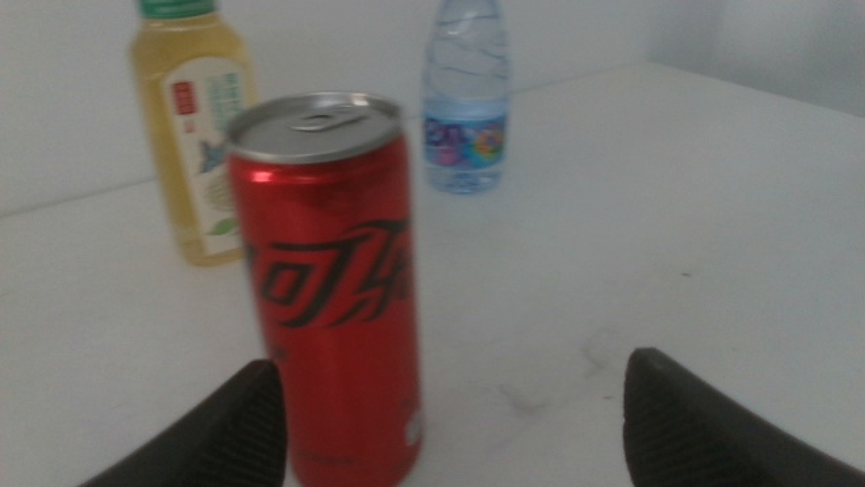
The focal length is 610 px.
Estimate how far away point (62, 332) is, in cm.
34.2
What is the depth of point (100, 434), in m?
0.278
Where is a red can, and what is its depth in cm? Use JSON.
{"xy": [316, 142], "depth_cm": 17.6}
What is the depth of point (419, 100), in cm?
62.7
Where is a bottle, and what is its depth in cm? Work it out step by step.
Pixel: (466, 72)
Edge pixels: (425, 96), (507, 96)
Span in pixels = 507 - 425 = 82 px
Physical span: about 6.2 cm
Depth = focal length * physical span / span in pixels = 610 * 6.2 / 82 = 46.1 cm
